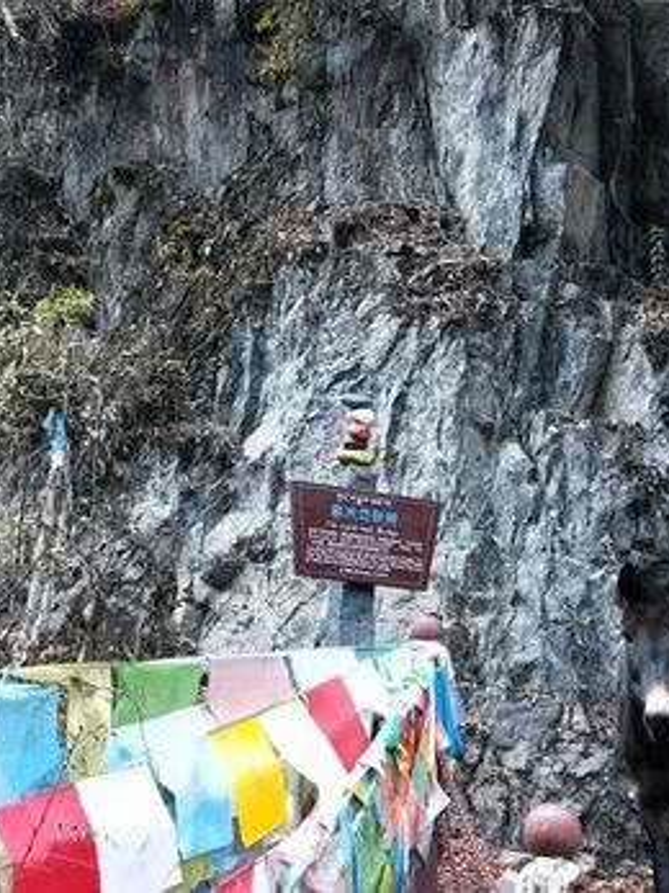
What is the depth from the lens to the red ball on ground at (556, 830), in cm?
634.8
